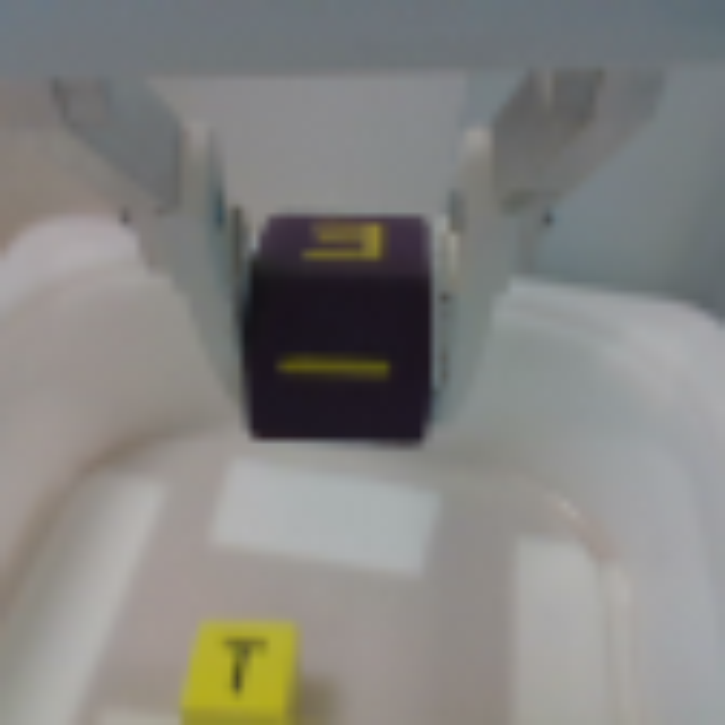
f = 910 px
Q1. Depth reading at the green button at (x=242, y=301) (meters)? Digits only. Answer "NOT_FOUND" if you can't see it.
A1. NOT_FOUND

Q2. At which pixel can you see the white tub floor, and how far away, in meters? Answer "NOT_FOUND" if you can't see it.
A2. (x=522, y=522), 0.410 meters

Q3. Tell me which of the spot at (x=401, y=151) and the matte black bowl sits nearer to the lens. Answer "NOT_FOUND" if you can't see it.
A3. NOT_FOUND

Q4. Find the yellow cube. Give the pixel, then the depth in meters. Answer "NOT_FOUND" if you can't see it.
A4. (x=245, y=668), 0.305 meters

